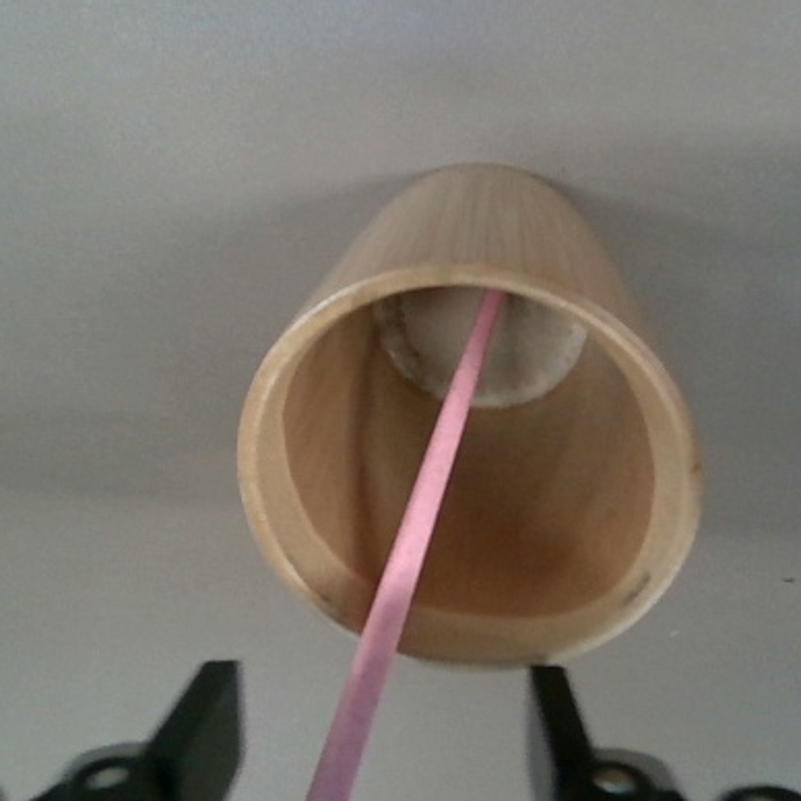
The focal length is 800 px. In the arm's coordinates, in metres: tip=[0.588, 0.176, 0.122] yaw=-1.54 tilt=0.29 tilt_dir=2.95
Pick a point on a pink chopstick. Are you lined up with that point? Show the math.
Pink chopstick: pixel (393, 618)
Spot straight below the gripper: (428, 443)
Error right in the image ≈ 0.002 m
Error up in the image ≈ 0.025 m (as if seen from straight overhead; perspective puts the point's pixel below the landing spot)
Image right, in the arm's axes = (cos(yaw), sin(yaw)) = (cos(-1.54), sin(-1.54)) = (0.031, -1.000)
Image up, in the arm's axes = (-sin(yaw), cos(yaw)) = (1.000, 0.031)
Move = error right · image right + error up · image up = 0.002 · (0.031, -1.000) + 0.025 · (1.000, 0.031) = (0.025, -0.001) m
Target = tip + move = (0.588, 0.176) + (0.025, -0.001) = (0.613, 0.175) m
Distance to move = √(0.025² + (-0.001)²) = 0.025 m
Lined up (within 0.02 m)? 0.025 ≥ 0.02, so no
